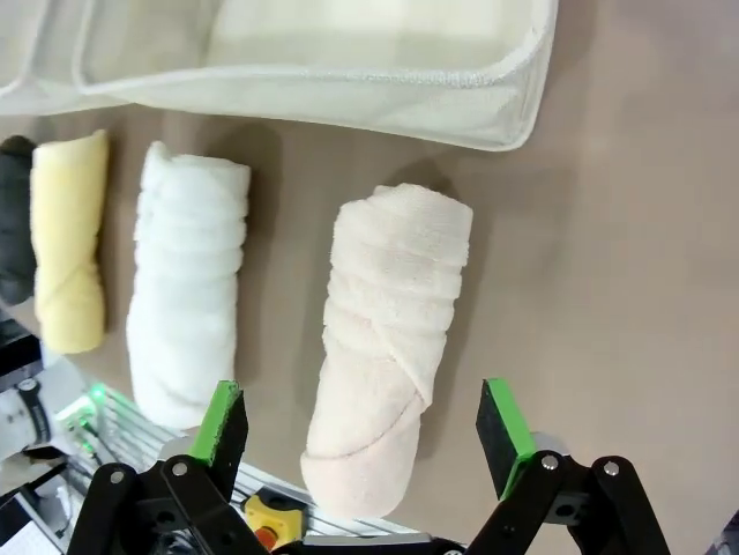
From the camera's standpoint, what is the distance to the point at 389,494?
244 millimetres

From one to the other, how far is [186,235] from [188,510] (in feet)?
0.70

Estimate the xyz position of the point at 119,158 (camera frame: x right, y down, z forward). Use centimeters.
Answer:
(-24.8, -12.5, 35.0)

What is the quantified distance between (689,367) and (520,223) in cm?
16.0

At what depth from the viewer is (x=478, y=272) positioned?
0.867ft

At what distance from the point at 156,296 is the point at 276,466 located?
195 mm

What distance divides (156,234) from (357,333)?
0.15 metres

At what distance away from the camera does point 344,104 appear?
186 millimetres

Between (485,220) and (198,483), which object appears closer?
(198,483)

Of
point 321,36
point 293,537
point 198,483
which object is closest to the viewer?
point 198,483

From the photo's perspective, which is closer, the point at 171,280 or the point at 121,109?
the point at 171,280

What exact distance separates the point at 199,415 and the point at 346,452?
0.438 ft

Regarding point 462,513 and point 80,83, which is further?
point 462,513

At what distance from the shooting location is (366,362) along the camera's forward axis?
0.22 metres

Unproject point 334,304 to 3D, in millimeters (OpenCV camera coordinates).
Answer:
(-20, 10, 234)

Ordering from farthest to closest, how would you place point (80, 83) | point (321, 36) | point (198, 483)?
point (321, 36) → point (80, 83) → point (198, 483)

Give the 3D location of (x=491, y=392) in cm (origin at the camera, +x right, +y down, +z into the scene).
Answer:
(3.9, 3.4, 12.9)

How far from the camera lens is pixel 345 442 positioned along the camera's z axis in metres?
0.23

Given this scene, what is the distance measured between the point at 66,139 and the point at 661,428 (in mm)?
648

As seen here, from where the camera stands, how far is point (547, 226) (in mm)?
244

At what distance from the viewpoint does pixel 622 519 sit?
7.1 centimetres

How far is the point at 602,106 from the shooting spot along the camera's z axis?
21.6 cm

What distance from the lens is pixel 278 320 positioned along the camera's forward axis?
32.1 centimetres
